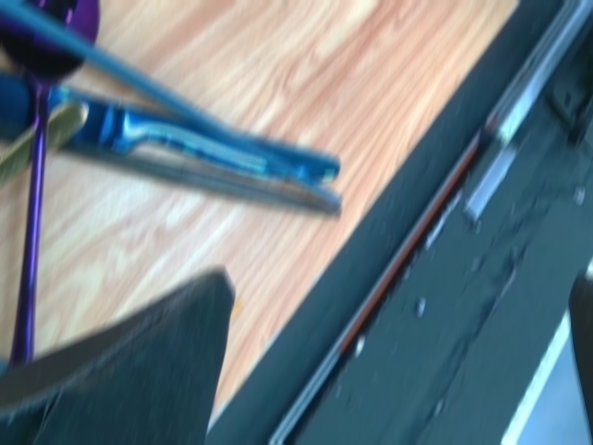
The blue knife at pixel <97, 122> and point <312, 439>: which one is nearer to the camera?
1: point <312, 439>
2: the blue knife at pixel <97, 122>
2
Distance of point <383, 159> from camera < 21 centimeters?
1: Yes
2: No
2
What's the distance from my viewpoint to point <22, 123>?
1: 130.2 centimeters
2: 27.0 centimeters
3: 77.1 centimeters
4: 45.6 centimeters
2
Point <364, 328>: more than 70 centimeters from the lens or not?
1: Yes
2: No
2
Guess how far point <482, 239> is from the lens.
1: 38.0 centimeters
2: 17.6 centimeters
1
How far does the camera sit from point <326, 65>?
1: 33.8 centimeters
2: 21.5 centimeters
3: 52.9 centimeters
1
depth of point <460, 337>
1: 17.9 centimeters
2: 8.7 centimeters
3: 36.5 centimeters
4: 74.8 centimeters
3
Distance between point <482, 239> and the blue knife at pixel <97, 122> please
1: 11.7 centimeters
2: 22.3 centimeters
2
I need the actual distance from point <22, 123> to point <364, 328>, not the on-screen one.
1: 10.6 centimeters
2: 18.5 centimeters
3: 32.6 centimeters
2
